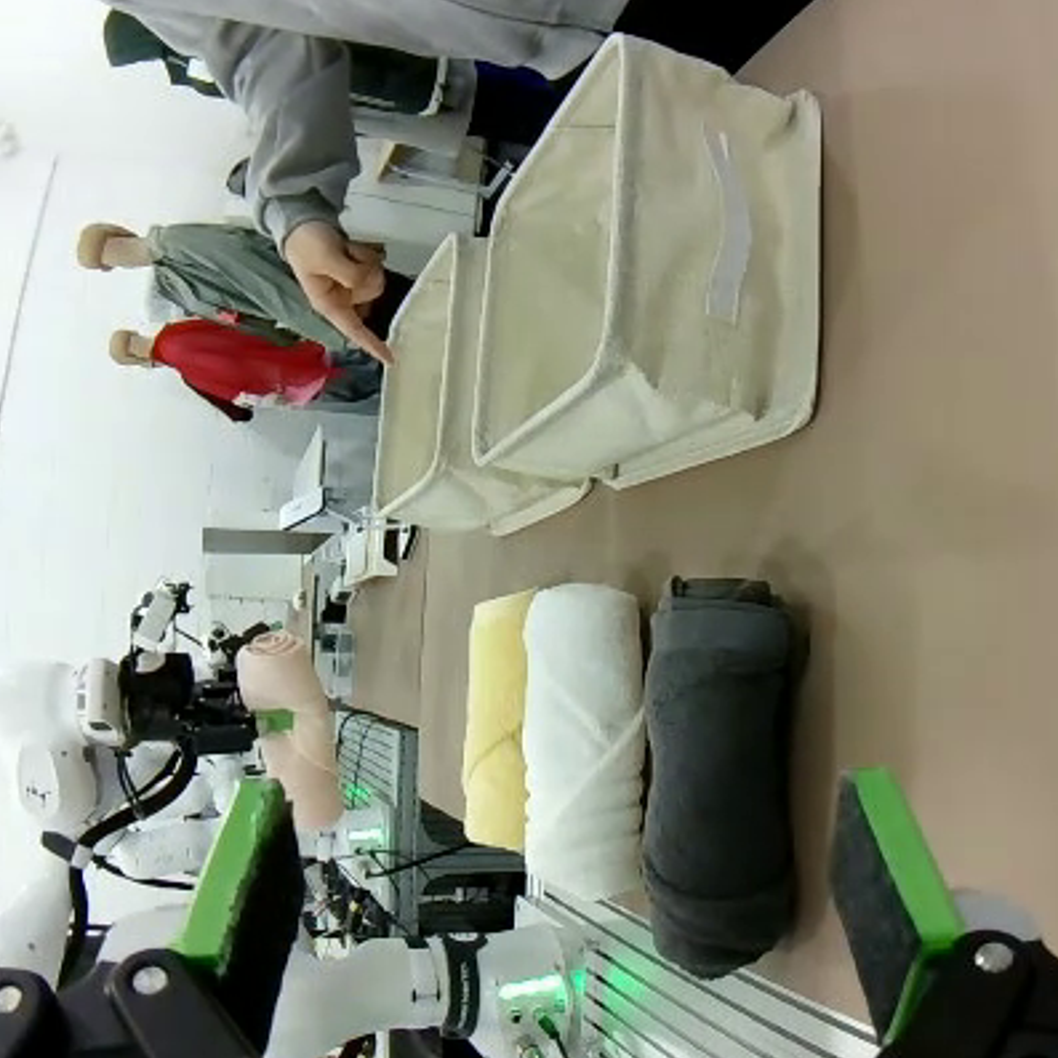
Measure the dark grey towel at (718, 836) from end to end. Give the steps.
Physical size ≈ 21.0 cm
Edge pixels: (717, 974), (721, 582)
Size in pixels = √((721 − 717)² + (974 − 582)²) = 392 px
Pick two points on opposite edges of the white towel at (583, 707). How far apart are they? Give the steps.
Physical size ≈ 21.3 cm
Edge pixels: (583, 584), (583, 896)
Size in pixels = 896 − 584 = 312 px
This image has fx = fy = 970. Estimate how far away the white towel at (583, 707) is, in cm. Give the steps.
Distance = focal length × physical size ÷ size in pixels = 970 × 21.3 ÷ 312 = 66.2 cm
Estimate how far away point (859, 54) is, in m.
0.509
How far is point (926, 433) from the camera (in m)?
0.442
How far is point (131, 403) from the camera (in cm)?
527.8
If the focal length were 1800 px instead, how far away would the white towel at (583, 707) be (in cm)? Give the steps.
Distance = focal length × physical size ÷ size in pixels = 1800 × 21.3 ÷ 312 = 122.9 cm
